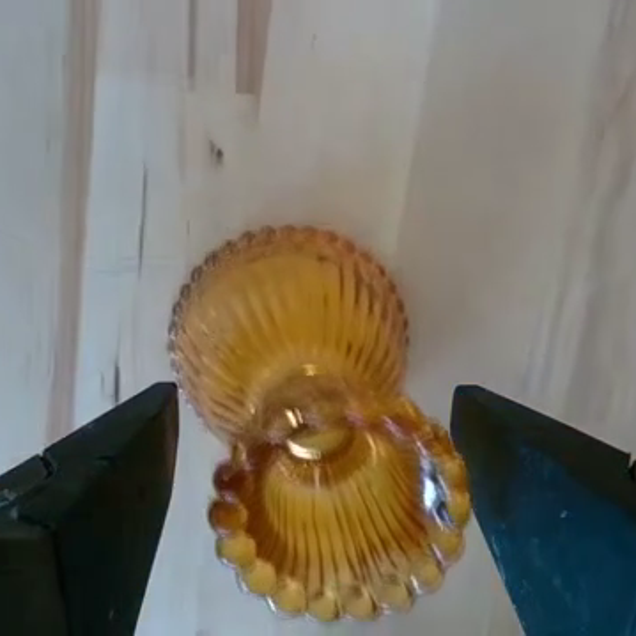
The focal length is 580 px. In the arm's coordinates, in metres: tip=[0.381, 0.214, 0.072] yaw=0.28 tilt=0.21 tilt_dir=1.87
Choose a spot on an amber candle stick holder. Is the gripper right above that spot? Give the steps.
Amber candle stick holder: pixel (341, 488)
Going straight down, the gripper lands at: (320, 421)
Error right in the picture ~ 0.002 m
Error up in the picture ~ -0.007 m
Picture right, in the arm's axes = (cos(yaw), sin(yaw)) = (cos(0.28), sin(0.28)) = (0.961, 0.276)
Picture up, in the arm's axes = (-sin(yaw), cos(yaw)) = (-0.276, 0.961)
Move = error right * picture right + error up * picture up = 0.002 * (0.961, 0.276) + (-0.007) * (-0.276, 0.961) = (0.004, -0.006) m
Goal = tip + move = (0.381, 0.214) + (0.004, -0.006) = (0.385, 0.208) m
Length of the move = sqrt(0.004**2 + (-0.006)**2) = 0.007 m
Lined up (within 0.02 m)? 0.007 < 0.02, so yes
